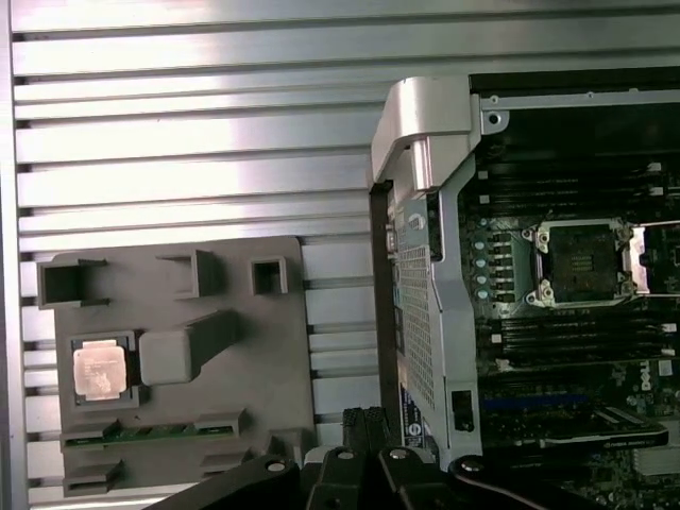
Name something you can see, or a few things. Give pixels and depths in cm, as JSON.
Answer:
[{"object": "socket", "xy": [582, 260], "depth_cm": 36.0}, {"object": "cpu", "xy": [100, 371], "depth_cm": 34.8}]

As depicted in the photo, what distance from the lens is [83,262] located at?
1.106 ft

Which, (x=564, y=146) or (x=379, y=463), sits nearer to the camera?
(x=379, y=463)

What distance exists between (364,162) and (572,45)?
8.71 inches

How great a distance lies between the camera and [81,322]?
0.36m

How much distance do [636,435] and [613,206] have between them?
18.6 cm

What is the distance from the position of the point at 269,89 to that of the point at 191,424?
302 mm

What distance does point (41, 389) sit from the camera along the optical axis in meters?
0.37

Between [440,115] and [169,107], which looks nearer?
[440,115]

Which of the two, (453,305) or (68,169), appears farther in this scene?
(68,169)

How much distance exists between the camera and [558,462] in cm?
35.2

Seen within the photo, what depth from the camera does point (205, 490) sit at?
0.301 ft

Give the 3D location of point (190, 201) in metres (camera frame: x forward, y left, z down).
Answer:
(0.377, 0.133, -0.053)

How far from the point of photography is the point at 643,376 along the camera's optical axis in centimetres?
36.0

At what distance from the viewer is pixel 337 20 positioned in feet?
1.25

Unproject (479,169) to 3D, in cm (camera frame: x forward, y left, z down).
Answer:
(34.9, -11.7, -7.6)

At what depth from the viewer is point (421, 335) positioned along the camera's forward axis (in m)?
0.26

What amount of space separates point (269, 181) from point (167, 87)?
126 millimetres
